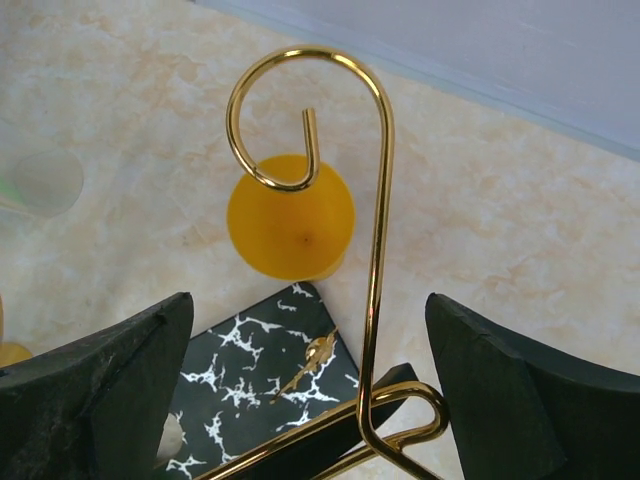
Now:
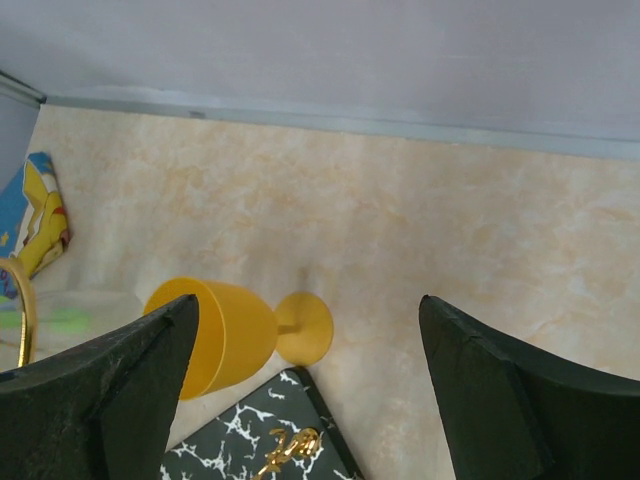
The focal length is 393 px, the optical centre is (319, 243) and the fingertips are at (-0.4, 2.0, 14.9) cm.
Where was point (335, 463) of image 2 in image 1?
[346, 367]
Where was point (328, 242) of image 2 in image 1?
[347, 167]
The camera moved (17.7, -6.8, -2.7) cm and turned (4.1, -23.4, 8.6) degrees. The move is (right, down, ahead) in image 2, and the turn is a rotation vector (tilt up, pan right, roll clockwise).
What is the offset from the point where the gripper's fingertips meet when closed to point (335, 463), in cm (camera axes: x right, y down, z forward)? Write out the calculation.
In image 1: (346, 367)
Lens distortion: small
Without the rotation = (346, 367) rotated by (-4.1, 23.4, -8.6) degrees = (550, 399)
Parallax in x = 550 - 335 = 215 px
Pixels from centre = 550 - 319 = 231 px
Depth = (focal length × move right - pixels from centre × move ahead) / parallax = (393 × 17.7 - 231 × (-2.7)) / 215 = (6956.1 - (-623.7)) / 215 = 7579.8 / 215 = 35.3 cm
Right of the camera ≈ 1.4 cm
Down from the camera ≈ 20.0 cm
Offset = (right, down, depth) - fingertips = (1.4, 20.0, 35.3) - (-0.4, 2.0, 14.9) = (1.8, 18.0, 20.4) cm
Between the fingers? no
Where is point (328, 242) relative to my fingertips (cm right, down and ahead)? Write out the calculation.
In image 1: (347, 167)
Lens distortion: small
Without the rotation = (347, 167) rotated by (-4.1, 23.4, -8.6) degrees = (510, 172)
Parallax in x = 510 - 328 = 182 px
Pixels from centre = 510 - 319 = 191 px
Depth = (focal length × move right - pixels from centre × move ahead) / parallax = (393 × 17.7 - 191 × (-2.7)) / 182 = (6956.1 - (-515.7)) / 182 = 7471.8 / 182 = 41.1 cm
Right of the camera = (x - centre x) × depth / focal length = (328 - 319) × 41.1 / 393 = 0.9 cm
Down from the camera = (y - centre y) × depth / focal length = (242 - 243) × 41.1 / 393 = -0.1 cm
Offset = (right, down, depth) - fingertips = (0.9, -0.1, 41.1) - (-0.4, 2.0, 14.9) = (1.3, -2.1, 26.2) cm
Between the fingers? no
